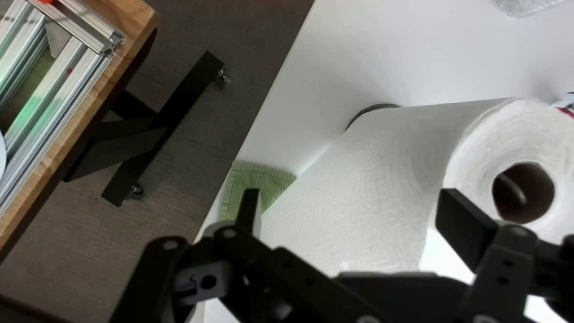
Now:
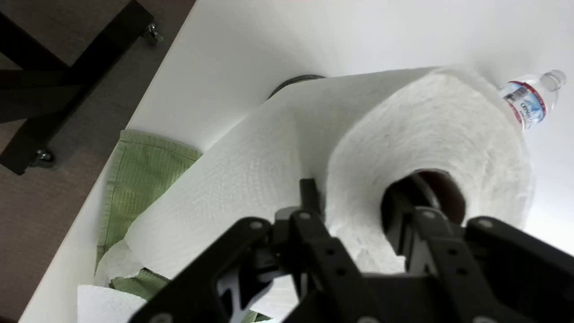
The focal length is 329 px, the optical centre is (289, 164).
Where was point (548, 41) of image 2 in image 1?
out of view
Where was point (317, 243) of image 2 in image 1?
on the gripper
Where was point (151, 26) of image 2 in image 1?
[221, 71]
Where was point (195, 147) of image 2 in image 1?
[290, 171]
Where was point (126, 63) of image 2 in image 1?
[200, 104]
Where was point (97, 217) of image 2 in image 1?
hidden
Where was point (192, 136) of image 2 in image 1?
[286, 162]
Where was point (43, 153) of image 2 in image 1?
[135, 187]
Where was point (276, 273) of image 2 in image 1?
on the gripper
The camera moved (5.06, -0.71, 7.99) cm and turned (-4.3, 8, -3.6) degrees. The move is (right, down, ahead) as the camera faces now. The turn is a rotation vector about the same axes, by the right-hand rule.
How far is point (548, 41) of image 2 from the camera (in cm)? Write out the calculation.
Same point in image 1: out of view, so can't triangulate
Depth by eye ≈ 49.4 cm
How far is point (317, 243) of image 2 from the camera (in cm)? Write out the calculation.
Same point in image 1: it moves with the camera, so can't triangulate
Depth by eye ≈ 10.1 cm
